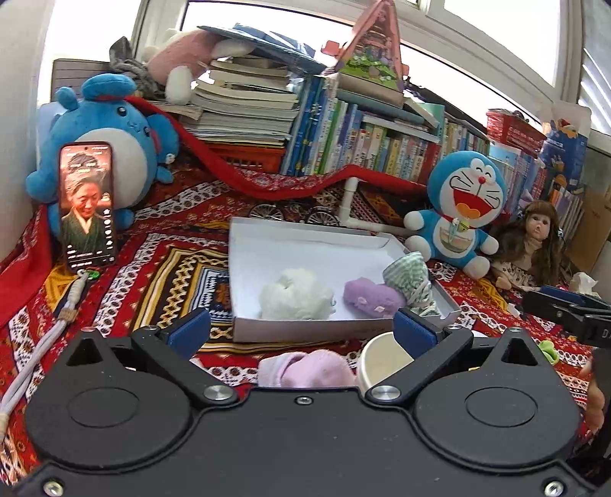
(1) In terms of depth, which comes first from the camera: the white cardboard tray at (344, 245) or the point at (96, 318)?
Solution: point at (96, 318)
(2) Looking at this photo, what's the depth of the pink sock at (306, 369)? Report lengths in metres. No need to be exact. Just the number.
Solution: 0.20
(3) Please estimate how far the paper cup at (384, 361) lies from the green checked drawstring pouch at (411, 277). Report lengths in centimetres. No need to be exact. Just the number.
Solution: 19
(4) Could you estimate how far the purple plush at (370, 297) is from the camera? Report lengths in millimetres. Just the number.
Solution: 328
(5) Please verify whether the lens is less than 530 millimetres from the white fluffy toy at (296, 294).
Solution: yes
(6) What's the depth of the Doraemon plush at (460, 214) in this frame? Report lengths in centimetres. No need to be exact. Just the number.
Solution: 48
